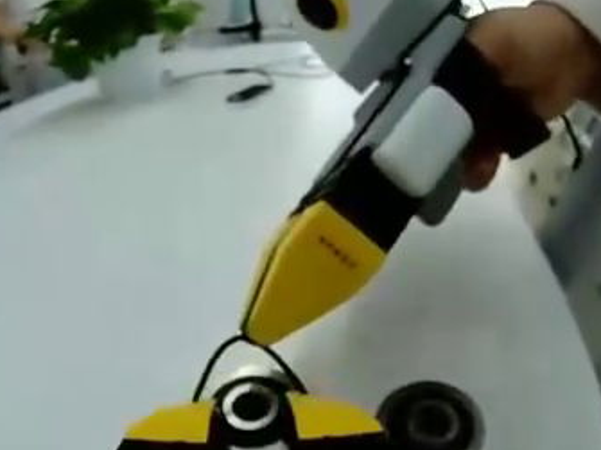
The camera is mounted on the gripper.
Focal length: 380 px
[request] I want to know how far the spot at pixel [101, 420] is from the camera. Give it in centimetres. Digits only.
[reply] 13
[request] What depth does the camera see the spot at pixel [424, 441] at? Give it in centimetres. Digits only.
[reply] 11
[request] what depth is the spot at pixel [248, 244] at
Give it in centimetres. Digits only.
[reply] 24
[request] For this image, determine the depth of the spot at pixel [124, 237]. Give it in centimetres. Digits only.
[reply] 25
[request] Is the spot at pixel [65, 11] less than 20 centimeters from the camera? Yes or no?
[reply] no
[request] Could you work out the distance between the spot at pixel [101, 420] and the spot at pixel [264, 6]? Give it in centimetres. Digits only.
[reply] 533
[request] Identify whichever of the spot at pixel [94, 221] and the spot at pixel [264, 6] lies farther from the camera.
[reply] spot at pixel [264, 6]
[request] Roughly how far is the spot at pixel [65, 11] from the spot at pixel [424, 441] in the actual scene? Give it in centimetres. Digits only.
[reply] 78
